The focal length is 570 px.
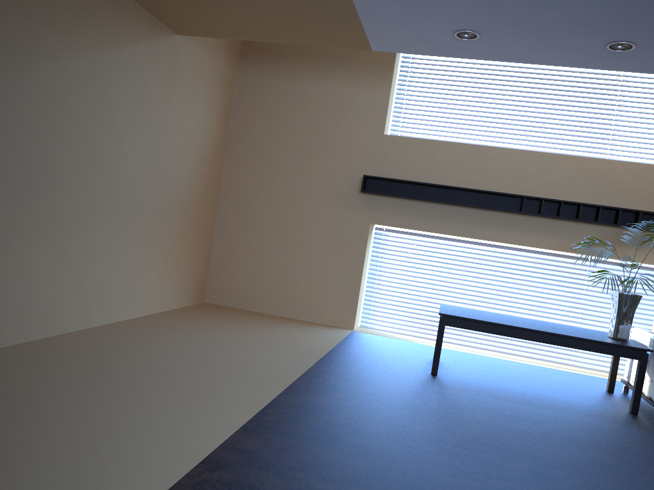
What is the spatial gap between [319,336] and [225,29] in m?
3.42

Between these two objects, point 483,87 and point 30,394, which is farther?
point 483,87

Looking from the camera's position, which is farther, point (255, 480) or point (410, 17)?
point (410, 17)

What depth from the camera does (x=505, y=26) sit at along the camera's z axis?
4465 mm

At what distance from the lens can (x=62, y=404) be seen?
3292 mm

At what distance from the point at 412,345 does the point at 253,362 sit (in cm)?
257

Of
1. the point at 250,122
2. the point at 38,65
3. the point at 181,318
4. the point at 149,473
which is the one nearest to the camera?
the point at 149,473

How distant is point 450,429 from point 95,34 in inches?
165

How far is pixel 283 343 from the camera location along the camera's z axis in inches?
231

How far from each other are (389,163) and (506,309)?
239 cm

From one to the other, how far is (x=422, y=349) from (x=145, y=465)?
4.48 m

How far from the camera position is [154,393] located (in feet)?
12.2

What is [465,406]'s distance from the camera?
4.51 m

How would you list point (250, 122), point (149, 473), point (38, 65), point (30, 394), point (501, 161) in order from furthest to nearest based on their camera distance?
point (250, 122) > point (501, 161) > point (38, 65) > point (30, 394) > point (149, 473)

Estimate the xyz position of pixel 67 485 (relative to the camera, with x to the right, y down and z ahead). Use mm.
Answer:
(-1097, 955, 2391)

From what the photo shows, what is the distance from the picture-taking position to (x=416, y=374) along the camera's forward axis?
5381mm

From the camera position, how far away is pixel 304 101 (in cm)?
740

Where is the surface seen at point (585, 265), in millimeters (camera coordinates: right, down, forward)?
(3212, 64, 7040)

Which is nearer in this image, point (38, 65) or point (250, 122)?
point (38, 65)

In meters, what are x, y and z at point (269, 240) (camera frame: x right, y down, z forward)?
(-0.77, -0.26, 7.54)

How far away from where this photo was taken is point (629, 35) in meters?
4.28

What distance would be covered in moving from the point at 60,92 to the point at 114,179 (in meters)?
1.03

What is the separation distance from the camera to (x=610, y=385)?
19.2 feet
